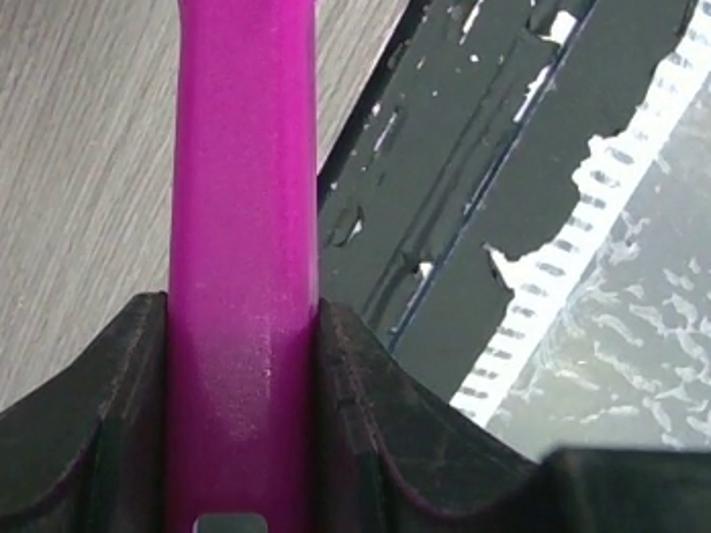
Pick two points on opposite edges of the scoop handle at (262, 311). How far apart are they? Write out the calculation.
Actual span: about 2.2 cm
Endpoints: (168, 311), (315, 311)
Apparent span = 315 - 168 = 147 px
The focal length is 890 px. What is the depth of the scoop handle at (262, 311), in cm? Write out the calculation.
Depth = focal length * actual span / apparent span = 890 * 2.2 / 147 = 13.3 cm
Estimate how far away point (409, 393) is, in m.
0.096
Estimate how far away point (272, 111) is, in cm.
14.0
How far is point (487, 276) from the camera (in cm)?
37.1
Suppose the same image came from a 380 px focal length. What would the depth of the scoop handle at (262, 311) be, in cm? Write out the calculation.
Depth = focal length * actual span / apparent span = 380 * 2.2 / 147 = 5.7 cm
